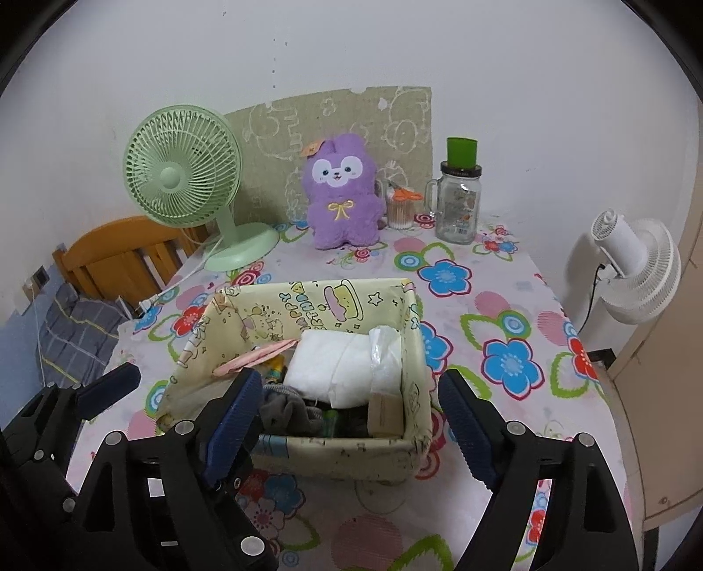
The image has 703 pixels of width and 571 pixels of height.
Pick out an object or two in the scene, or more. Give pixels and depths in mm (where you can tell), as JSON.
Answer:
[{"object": "small tan box", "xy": [384, 413], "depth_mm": 177}, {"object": "clear plastic bag", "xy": [384, 356]}, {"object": "white floor fan", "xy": [633, 263]}]

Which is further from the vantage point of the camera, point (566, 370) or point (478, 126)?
point (478, 126)

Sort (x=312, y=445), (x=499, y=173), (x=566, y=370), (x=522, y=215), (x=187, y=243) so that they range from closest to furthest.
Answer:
1. (x=312, y=445)
2. (x=566, y=370)
3. (x=499, y=173)
4. (x=522, y=215)
5. (x=187, y=243)

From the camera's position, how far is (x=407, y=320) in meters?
0.210

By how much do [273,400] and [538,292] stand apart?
1.261ft

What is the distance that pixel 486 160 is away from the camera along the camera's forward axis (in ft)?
1.514

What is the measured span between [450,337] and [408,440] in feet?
0.623

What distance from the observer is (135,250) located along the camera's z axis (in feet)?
2.097

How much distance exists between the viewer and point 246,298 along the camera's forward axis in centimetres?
25.8

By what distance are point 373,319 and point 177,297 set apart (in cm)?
38.2

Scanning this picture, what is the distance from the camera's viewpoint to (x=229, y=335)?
0.261 meters

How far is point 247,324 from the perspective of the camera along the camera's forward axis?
11.15 inches

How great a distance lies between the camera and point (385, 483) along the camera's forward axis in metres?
0.190

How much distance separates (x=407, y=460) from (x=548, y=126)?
660 millimetres

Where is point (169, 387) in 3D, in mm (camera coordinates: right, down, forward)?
(-141, 68, 171)

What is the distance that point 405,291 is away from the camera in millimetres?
229

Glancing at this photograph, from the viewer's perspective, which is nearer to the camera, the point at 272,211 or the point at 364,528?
the point at 364,528

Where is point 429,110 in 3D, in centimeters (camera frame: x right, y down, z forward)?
(15.5, -36.7, 41.0)
